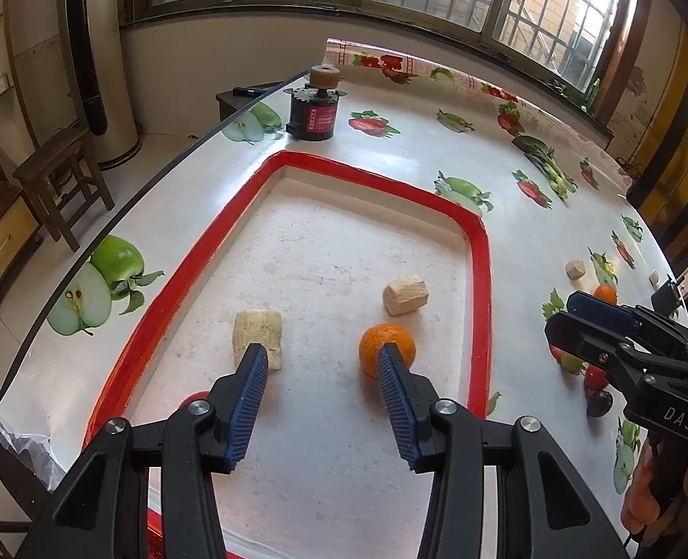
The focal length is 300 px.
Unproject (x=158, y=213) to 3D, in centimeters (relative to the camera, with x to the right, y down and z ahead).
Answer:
(-15.3, -5.5, 20.7)

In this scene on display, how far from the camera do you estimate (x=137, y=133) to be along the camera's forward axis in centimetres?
150.0

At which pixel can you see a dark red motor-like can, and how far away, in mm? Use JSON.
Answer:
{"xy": [314, 113], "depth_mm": 302}

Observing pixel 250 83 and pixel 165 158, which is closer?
pixel 250 83

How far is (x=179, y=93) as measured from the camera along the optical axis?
1.30 m

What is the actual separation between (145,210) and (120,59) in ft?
5.82

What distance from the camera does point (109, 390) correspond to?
4.50 inches

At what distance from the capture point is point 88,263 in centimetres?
15.8

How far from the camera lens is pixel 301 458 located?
0.14 metres

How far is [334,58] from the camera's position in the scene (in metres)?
0.42

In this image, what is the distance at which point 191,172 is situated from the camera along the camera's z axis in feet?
0.78

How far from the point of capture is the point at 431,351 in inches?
7.79

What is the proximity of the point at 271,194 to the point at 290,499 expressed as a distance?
24.2 cm

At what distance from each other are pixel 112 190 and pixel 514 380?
1.84m

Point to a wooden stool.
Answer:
(61, 185)

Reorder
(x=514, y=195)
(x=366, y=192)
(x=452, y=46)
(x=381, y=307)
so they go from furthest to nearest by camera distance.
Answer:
(x=452, y=46) > (x=514, y=195) > (x=366, y=192) > (x=381, y=307)

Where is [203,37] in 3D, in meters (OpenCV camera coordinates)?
(-0.701, -1.262, 1.009)

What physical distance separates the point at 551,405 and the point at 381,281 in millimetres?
186

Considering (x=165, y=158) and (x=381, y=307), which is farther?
(x=165, y=158)

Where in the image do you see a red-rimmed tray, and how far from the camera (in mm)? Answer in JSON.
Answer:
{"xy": [481, 267], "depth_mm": 229}
